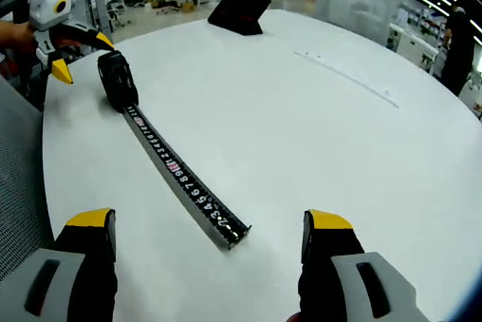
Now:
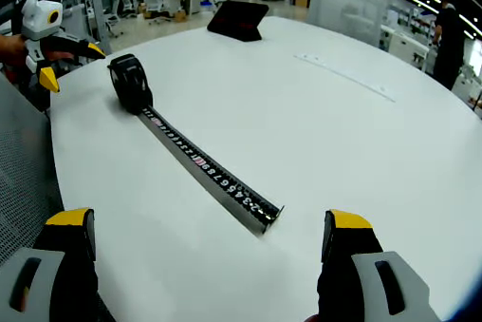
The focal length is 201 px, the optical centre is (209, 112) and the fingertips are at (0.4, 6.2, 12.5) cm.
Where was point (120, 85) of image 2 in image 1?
[106, 82]
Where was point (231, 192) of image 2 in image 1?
[201, 203]
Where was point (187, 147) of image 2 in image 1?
[164, 151]
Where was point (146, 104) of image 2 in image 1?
[131, 102]
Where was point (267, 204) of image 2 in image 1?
[236, 219]
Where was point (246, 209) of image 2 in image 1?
[212, 223]
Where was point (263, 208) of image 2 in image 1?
[231, 223]
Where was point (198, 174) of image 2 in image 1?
[171, 181]
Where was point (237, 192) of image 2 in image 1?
[207, 203]
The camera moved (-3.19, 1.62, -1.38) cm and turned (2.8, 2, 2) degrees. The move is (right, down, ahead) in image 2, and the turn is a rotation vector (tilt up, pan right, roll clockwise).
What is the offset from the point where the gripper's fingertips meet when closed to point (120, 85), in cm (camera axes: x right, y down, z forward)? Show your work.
Same point in image 1: (106, 82)
Lens distortion: too large to triangulate
Depth ≈ 29.1 cm
Right of the camera ≈ -13.8 cm
Down from the camera ≈ -4.3 cm
From the fingertips = (right, down, depth) - fingertips = (-13.8, -4.3, 29.1) - (0.4, 6.2, 12.5) = (-14.2, -10.5, 16.6) cm
Would the fingertips close on that exact spot? no
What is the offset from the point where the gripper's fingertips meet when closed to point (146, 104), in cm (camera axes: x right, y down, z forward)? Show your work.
Same point in image 1: (131, 102)
Lens distortion: too large to triangulate
Depth ≈ 30.5 cm
Right of the camera ≈ -9.8 cm
Down from the camera ≈ -1.2 cm
From the fingertips = (right, down, depth) - fingertips = (-9.8, -1.2, 30.5) - (0.4, 6.2, 12.5) = (-10.2, -7.4, 18.0) cm
Would the fingertips close on that exact spot? no
